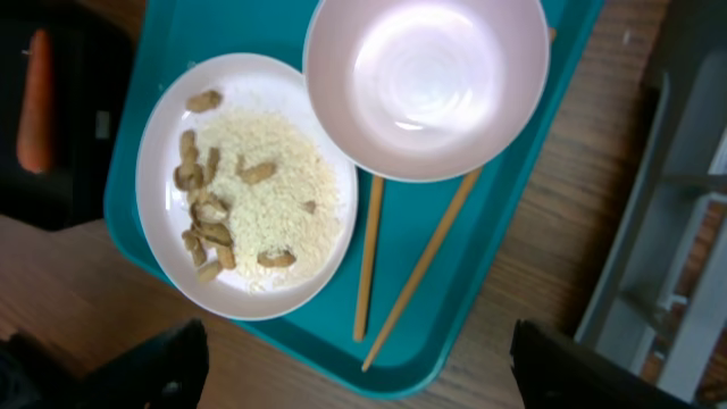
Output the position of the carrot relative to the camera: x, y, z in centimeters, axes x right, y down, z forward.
(-28.7, -7.9, 32.4)

